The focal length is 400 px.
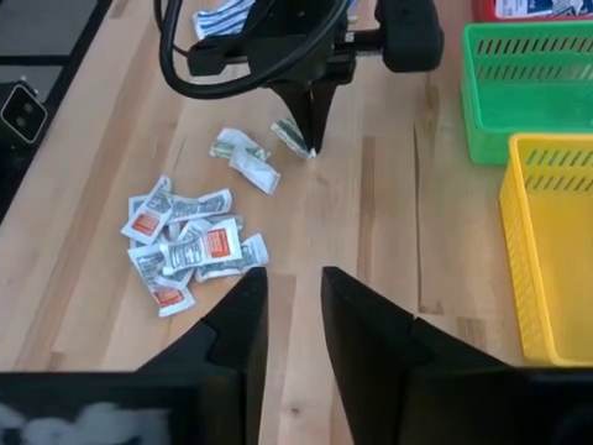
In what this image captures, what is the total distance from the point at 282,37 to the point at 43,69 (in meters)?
1.92

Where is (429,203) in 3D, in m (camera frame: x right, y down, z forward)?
(0.104, -0.015, 0.328)

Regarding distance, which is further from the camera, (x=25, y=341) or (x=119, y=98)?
(x=119, y=98)

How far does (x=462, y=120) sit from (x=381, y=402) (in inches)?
13.56

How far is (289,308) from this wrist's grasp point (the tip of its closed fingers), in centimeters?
19.1

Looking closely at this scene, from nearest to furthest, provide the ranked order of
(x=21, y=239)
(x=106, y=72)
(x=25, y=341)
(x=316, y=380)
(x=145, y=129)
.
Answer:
(x=316, y=380)
(x=25, y=341)
(x=21, y=239)
(x=145, y=129)
(x=106, y=72)

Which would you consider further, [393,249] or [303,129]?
[303,129]

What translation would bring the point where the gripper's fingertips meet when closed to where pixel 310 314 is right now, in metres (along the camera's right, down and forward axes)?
(0.008, 0.048, 0.183)

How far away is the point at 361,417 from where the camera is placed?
8.0cm

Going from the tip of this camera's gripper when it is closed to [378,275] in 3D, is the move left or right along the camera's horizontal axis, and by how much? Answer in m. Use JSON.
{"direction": "right", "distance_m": 0.058}

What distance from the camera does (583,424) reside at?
1.56 inches

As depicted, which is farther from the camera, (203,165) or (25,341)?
(203,165)

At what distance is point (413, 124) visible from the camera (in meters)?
0.37

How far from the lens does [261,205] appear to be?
1.105 feet

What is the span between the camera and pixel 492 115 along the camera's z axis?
0.36m

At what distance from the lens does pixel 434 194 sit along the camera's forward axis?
332mm

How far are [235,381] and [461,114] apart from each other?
369 mm

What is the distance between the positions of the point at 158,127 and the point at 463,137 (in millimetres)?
279

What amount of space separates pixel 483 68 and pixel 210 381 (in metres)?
0.40

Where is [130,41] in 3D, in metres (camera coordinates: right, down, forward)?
(-0.191, -0.208, 0.447)

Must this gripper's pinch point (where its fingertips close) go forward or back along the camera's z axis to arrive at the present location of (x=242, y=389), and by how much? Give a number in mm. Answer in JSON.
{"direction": "back", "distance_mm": 51}

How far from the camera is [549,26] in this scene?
0.33 metres

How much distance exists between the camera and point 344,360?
88mm

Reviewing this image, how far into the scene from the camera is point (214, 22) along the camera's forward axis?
17.66 inches

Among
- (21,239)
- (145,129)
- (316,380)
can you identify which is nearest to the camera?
(316,380)

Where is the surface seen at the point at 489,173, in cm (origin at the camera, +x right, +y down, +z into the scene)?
(15.5, -3.9, 33.7)

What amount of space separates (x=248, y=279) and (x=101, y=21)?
1.658ft
